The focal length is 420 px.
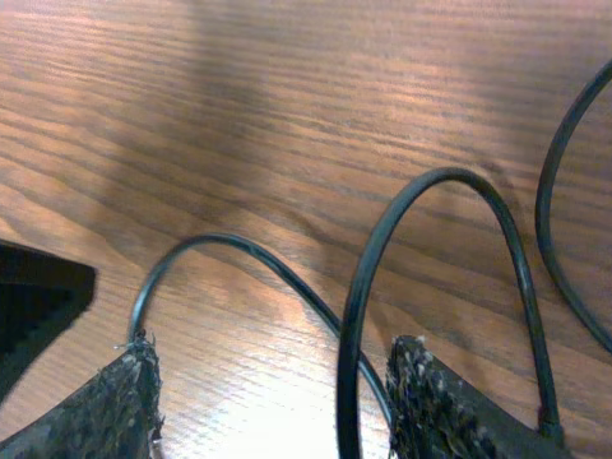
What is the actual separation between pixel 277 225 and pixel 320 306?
0.04 meters

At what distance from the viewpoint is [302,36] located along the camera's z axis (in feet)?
0.69

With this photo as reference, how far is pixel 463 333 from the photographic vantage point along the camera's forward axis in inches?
6.50

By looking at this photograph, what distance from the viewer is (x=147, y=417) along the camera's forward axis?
0.279 ft

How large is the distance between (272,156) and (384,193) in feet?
0.18

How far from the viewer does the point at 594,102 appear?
17.9 centimetres

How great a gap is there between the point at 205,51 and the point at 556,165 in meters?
0.18

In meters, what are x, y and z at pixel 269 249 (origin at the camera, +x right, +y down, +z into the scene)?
(-0.017, 0.009, 0.186)

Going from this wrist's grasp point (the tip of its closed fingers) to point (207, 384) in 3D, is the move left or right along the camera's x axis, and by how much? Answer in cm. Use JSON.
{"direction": "left", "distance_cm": 3.3}

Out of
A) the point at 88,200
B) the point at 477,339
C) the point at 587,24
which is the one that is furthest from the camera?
the point at 88,200

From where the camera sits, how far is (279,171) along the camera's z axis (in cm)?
19.5

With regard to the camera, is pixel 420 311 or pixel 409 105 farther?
pixel 409 105

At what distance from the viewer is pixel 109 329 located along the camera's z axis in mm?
189

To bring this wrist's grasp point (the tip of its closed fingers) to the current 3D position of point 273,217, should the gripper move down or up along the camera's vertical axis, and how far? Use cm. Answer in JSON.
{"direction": "up", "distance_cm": 4.0}

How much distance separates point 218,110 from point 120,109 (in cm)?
6.0

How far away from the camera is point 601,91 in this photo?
0.18 metres

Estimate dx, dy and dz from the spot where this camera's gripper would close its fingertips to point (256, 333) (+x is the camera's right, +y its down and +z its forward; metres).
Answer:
(-0.012, 0.010, 0.083)

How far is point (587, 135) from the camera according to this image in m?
0.18

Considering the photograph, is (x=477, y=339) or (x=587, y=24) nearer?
(x=477, y=339)

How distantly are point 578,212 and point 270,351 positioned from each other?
133 millimetres

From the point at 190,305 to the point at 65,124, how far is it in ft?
0.44

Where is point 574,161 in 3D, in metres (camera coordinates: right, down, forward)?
(0.106, -0.027, 0.174)

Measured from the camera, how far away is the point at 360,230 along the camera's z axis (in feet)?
0.60

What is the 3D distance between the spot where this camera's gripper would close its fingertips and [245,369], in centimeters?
8.6

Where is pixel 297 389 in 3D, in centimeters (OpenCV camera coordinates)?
(-0.4, 6.5, 16.9)

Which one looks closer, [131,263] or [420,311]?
[420,311]

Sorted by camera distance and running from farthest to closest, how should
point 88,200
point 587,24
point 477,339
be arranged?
1. point 88,200
2. point 587,24
3. point 477,339
